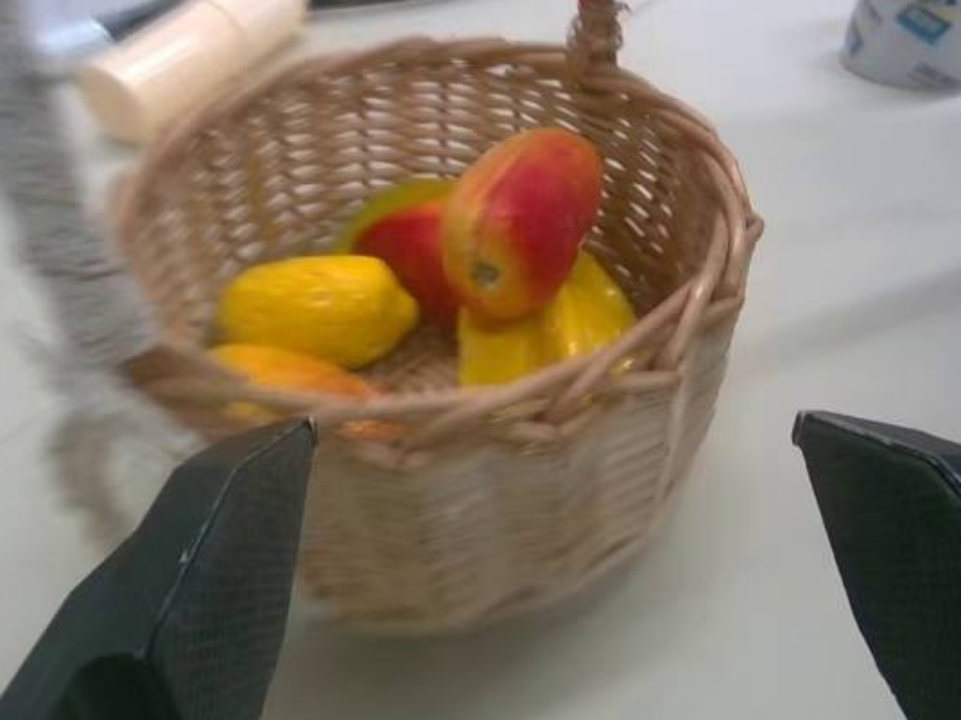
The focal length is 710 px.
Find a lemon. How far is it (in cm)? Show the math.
Pixel: (343, 312)
Opposite edges: (219, 311), (416, 311)
Size in pixels = 416 - 219 = 197 px
Actual size ~ 7.2 cm
Depth = focal length * actual size / size in pixels = 710 * 7.2 / 197 = 25.9 cm
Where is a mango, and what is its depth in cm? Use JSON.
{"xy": [522, 206], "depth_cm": 21.8}
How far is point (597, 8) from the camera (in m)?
0.22
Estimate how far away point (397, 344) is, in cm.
27.3
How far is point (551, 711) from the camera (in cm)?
19.3
